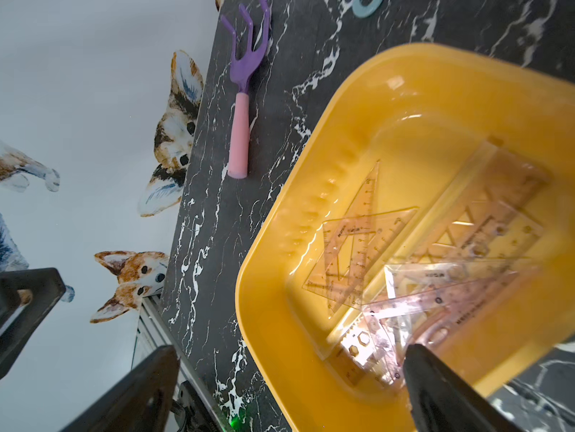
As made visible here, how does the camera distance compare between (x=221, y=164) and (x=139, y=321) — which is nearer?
(x=221, y=164)

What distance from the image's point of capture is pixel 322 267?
249 mm

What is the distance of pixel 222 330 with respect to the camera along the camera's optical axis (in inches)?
13.90

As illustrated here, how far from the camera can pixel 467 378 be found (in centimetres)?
13.6

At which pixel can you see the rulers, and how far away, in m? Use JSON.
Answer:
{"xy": [416, 259], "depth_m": 0.191}

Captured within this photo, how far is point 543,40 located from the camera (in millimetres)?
158

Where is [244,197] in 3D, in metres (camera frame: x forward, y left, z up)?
(0.341, 0.060, 0.024)

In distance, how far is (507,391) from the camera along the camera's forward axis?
157mm

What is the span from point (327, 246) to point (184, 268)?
296 millimetres

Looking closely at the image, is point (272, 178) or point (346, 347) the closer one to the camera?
point (346, 347)

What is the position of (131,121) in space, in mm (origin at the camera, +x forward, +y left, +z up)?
(432, 274, 155)

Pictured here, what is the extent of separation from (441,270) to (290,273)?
0.15 meters

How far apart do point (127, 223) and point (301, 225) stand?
1.309 feet

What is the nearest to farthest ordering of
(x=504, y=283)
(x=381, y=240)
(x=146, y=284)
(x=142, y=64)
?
(x=504, y=283) → (x=381, y=240) → (x=142, y=64) → (x=146, y=284)

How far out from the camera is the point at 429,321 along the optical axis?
183 millimetres

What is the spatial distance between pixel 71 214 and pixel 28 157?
9.4 cm

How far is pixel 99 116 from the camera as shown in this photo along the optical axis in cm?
40.0

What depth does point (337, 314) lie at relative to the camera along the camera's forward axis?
0.764 ft
